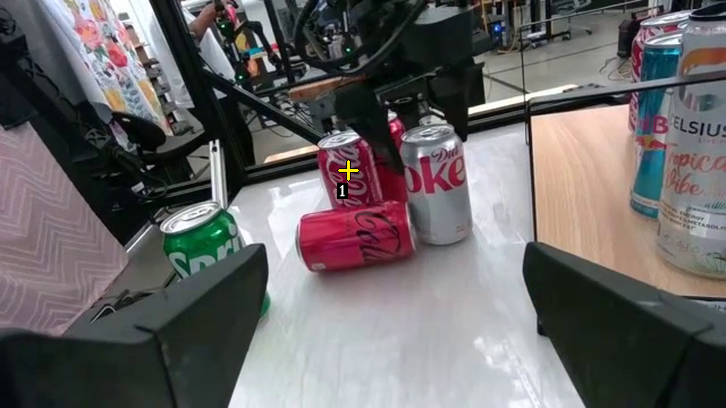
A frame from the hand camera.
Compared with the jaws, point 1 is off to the left.
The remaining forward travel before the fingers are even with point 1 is twelve inches.
